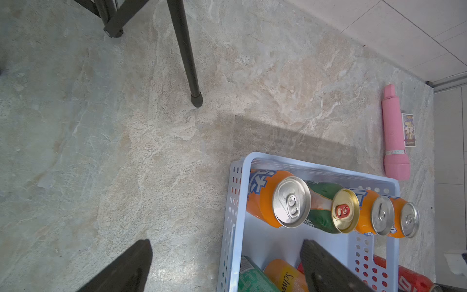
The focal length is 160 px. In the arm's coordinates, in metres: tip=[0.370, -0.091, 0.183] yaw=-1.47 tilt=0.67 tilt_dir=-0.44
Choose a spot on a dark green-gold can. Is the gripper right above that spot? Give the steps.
Dark green-gold can: pixel (334, 211)
Where the gripper would land: (186, 198)
Error right in the picture ~ 0.169 m
Error up in the picture ~ -0.008 m
Picture right, in the arm's axes = (cos(yaw), sin(yaw)) = (cos(-1.47), sin(-1.47)) = (0.101, -0.995)
Picture up, in the arm's axes = (-sin(yaw), cos(yaw)) = (0.995, 0.101)
Move = error right * picture right + error up * picture up = 0.169 * (0.101, -0.995) + (-0.008) * (0.995, 0.101) = (0.009, -0.169) m
New position = tip + move = (0.370, -0.091) + (0.009, -0.169) = (0.379, -0.260) m
Distance to move = sqrt(0.009**2 + (-0.169)**2) = 0.169 m
Lined up (within 0.02 m)? 0.169 >= 0.02, so no
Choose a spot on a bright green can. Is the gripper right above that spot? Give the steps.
Bright green can: pixel (253, 281)
Where the gripper would land: (186, 198)
Error right in the picture ~ 0.079 m
Error up in the picture ~ -0.094 m
Picture right, in the arm's axes = (cos(yaw), sin(yaw)) = (cos(-1.47), sin(-1.47)) = (0.101, -0.995)
Picture up, in the arm's axes = (-sin(yaw), cos(yaw)) = (0.995, 0.101)
Move = error right * picture right + error up * picture up = 0.079 * (0.101, -0.995) + (-0.094) * (0.995, 0.101) = (-0.086, -0.088) m
New position = tip + move = (0.370, -0.091) + (-0.086, -0.088) = (0.284, -0.179) m
Distance to move = sqrt((-0.086)**2 + (-0.088)**2) = 0.123 m
Lined up (within 0.02 m)? 0.123 >= 0.02, so no
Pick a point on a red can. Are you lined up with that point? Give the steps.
Red can: pixel (414, 282)
Where the gripper would land: (186, 198)
Error right in the picture ~ 0.399 m
Error up in the picture ~ -0.151 m
Picture right, in the arm's axes = (cos(yaw), sin(yaw)) = (cos(-1.47), sin(-1.47)) = (0.101, -0.995)
Picture up, in the arm's axes = (-sin(yaw), cos(yaw)) = (0.995, 0.101)
Move = error right * picture right + error up * picture up = 0.399 * (0.101, -0.995) + (-0.151) * (0.995, 0.101) = (-0.110, -0.412) m
New position = tip + move = (0.370, -0.091) + (-0.110, -0.412) = (0.260, -0.503) m
Distance to move = sqrt((-0.110)**2 + (-0.412)**2) = 0.426 m
Lined up (within 0.02 m)? 0.426 >= 0.02, so no
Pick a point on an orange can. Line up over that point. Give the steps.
Orange can: pixel (279, 197)
Where the gripper would land: (186, 198)
Error right in the picture ~ 0.086 m
Error up in the picture ~ 0.012 m
Picture right, in the arm's axes = (cos(yaw), sin(yaw)) = (cos(-1.47), sin(-1.47)) = (0.101, -0.995)
Picture up, in the arm's axes = (-sin(yaw), cos(yaw)) = (0.995, 0.101)
Move = error right * picture right + error up * picture up = 0.086 * (0.101, -0.995) + 0.012 * (0.995, 0.101) = (0.021, -0.084) m
New position = tip + move = (0.370, -0.091) + (0.021, -0.084) = (0.391, -0.175) m
Distance to move = sqrt(0.021**2 + (-0.084)**2) = 0.087 m
Lined up already (within 0.02 m)? 0.087 >= 0.02, so no
